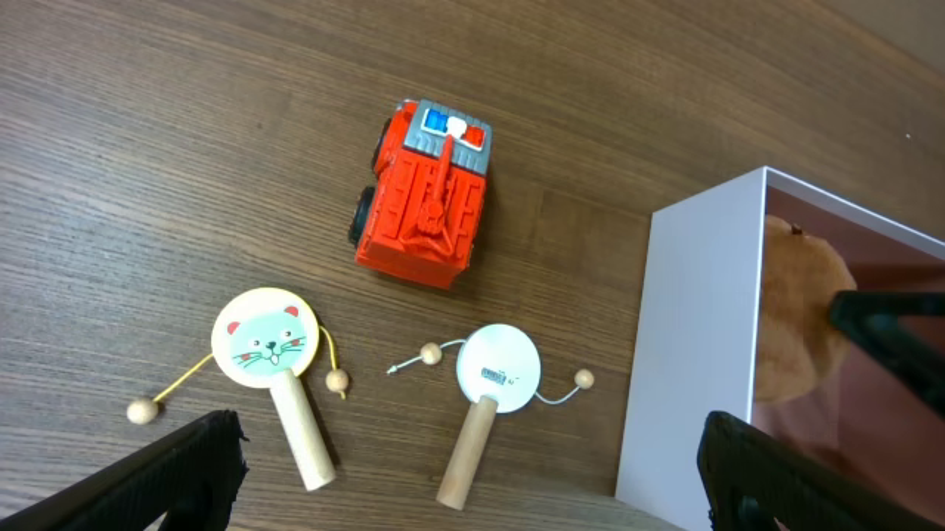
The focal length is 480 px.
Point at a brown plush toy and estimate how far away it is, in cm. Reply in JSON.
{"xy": [805, 273], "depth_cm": 26.0}
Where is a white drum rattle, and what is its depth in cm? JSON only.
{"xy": [496, 362], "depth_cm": 27.2}
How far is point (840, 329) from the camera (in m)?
0.222
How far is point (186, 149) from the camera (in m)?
0.250
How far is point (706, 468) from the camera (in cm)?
9.3
